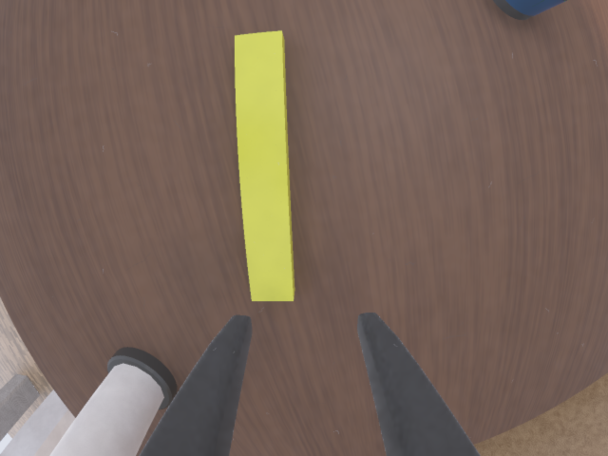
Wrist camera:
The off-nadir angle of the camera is 16°.
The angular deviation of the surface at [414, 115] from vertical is 90°.
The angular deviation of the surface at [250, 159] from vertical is 90°.
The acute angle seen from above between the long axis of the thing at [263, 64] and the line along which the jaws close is 89°.
